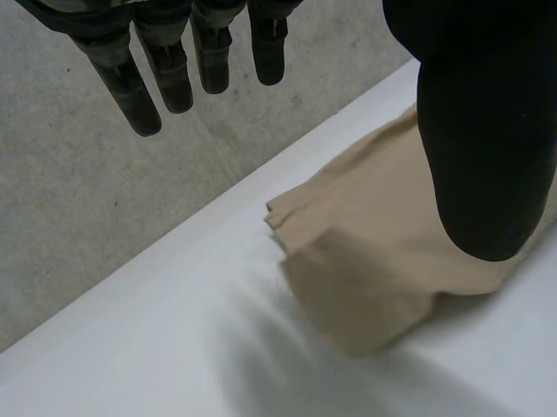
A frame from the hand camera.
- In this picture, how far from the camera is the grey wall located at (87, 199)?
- 59.0 cm
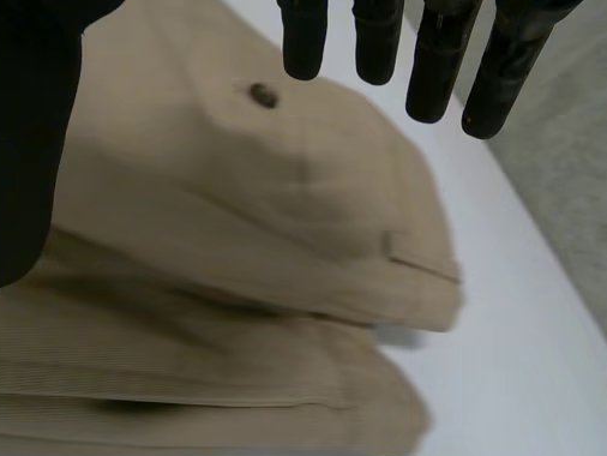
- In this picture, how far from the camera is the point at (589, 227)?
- 56.8 cm
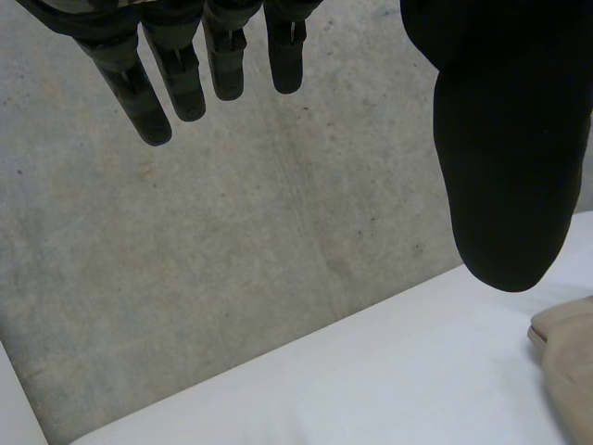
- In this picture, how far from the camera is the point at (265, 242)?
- 71.2 cm
